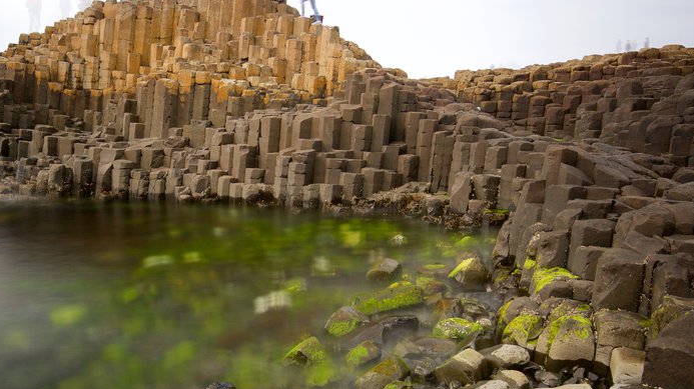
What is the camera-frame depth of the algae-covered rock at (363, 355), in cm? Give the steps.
Edge pixels: (345, 362), (379, 346)
Real size parallel to the image plane ≈ 40.8 cm
Size in pixels = sqrt((379 - 345)^2 + (362 - 346)^2) = 38 px
Focal length ≈ 560 px
Distance from the camera = focal length * real size / size in pixels = 560 * 40.8 / 38 = 601.3 cm
